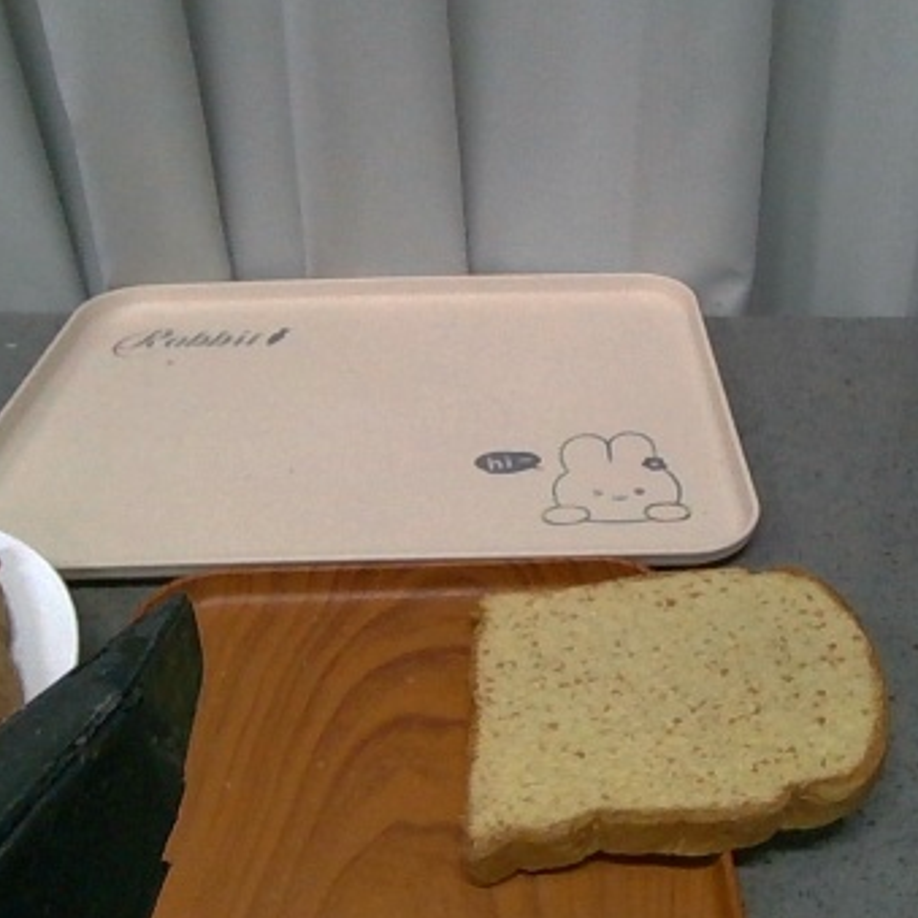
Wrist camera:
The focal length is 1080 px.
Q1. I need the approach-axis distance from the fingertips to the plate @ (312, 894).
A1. 5.3 inches

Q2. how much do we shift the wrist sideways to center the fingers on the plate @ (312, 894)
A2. 3.1 inches to the left

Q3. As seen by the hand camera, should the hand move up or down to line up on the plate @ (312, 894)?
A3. Down

